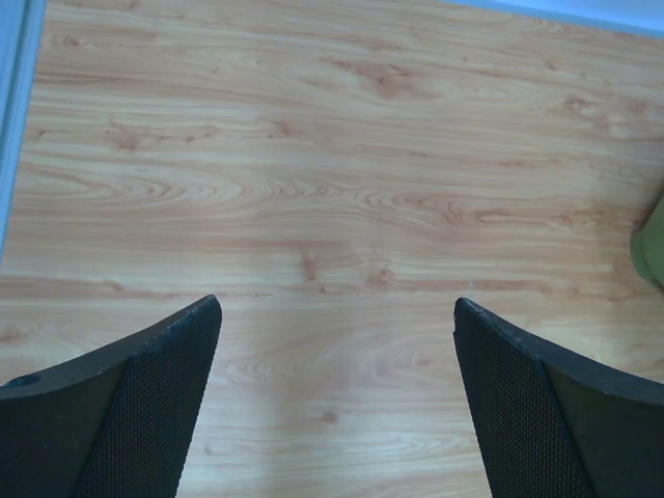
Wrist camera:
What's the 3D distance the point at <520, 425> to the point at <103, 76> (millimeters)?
Roughly 563 mm.
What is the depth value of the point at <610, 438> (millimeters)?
Looks like 63 mm.
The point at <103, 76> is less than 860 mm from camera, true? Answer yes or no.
yes
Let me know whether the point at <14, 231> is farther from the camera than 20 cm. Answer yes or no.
yes
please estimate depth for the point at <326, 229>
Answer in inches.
The depth is 19.5 in.
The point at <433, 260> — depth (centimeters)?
It's 51.4 cm away.
